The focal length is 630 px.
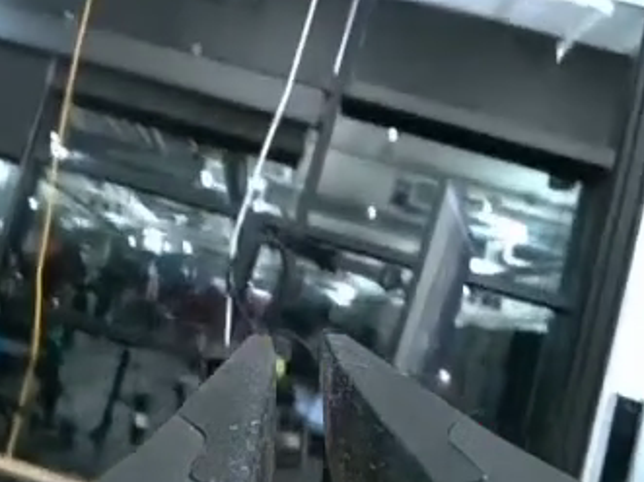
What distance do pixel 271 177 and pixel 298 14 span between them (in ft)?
2.937

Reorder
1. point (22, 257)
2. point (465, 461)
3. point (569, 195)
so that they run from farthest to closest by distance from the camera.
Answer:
point (569, 195) → point (22, 257) → point (465, 461)

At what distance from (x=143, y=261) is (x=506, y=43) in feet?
7.302

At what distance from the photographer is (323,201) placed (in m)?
3.335

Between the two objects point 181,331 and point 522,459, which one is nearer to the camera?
point 522,459

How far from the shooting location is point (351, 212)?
3.343 meters

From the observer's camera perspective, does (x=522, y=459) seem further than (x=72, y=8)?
No

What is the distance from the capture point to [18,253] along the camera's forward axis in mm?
3084

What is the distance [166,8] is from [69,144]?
905mm

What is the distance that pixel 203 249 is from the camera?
325.6cm

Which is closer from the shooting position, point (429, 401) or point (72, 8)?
point (429, 401)

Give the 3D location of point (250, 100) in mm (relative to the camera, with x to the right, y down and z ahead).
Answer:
(-387, -739, 3296)

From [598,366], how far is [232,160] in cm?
274.5

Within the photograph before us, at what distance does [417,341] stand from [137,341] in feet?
7.346

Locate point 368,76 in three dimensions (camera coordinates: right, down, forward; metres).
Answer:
(0.230, -0.860, 3.376)

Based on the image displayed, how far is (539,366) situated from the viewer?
358.2 centimetres

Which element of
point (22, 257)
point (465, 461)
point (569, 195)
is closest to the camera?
point (465, 461)

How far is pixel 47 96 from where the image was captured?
3202 mm

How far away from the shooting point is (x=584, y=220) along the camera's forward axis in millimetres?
3512

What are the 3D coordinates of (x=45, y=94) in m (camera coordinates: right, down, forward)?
(-1.476, -0.786, 3.200)

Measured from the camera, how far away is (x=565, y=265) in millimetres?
3477

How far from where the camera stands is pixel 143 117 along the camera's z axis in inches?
128.83

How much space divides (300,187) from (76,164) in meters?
1.198
